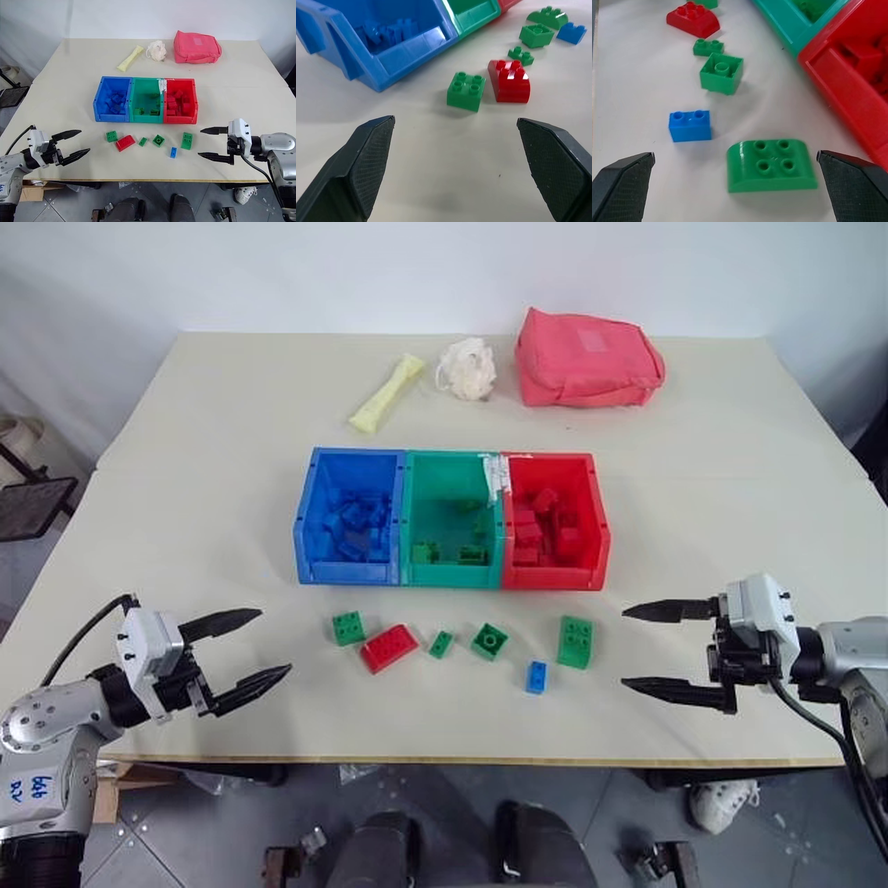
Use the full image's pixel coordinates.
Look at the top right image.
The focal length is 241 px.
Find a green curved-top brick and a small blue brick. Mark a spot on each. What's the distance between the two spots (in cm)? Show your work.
Green curved-top brick: pixel (772, 165), depth ≈ 16.2 cm
Small blue brick: pixel (691, 125), depth ≈ 18.5 cm
Gap across the image ≈ 6.4 cm
Depth gap = 18.5 - 16.2 = 2.3 cm
Distance = sqrt(gap across the image^2 + depth gap^2) = sqrt(6.4^2 + 2.3^2) = 6.8 cm
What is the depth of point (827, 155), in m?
0.098
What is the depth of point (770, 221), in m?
0.154
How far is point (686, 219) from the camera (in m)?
0.158
